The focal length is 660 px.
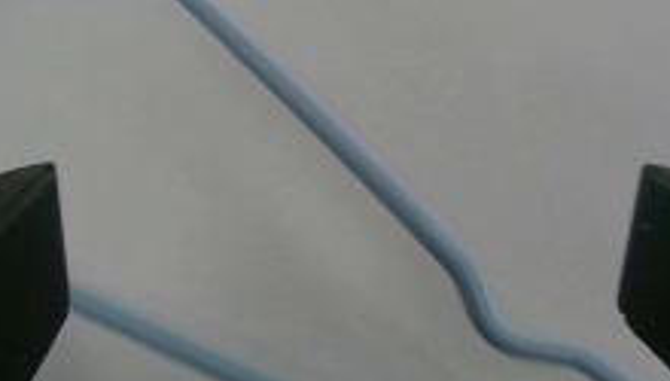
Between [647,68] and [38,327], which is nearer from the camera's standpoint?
[38,327]

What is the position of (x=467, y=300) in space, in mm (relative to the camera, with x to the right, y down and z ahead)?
(35, 29, 183)

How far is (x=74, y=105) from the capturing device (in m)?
0.192

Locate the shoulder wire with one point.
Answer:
(330, 138)

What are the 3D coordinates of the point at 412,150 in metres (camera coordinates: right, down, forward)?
(0.022, -0.012, 0.194)

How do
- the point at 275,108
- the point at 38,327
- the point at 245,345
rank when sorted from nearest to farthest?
1. the point at 38,327
2. the point at 245,345
3. the point at 275,108

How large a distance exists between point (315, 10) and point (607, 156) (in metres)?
0.097

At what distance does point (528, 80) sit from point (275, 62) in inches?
3.00

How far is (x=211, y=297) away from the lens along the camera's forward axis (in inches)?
7.02

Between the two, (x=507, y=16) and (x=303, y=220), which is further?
(x=507, y=16)

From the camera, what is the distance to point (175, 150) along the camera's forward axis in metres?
0.190

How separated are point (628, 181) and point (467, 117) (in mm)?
48

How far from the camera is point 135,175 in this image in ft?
0.613

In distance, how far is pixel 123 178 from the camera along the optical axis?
0.612 feet

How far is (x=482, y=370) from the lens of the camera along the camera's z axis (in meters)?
0.178

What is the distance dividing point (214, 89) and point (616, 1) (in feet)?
0.421

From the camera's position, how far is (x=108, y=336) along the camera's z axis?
0.174m

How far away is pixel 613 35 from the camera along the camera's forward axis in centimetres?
20.9
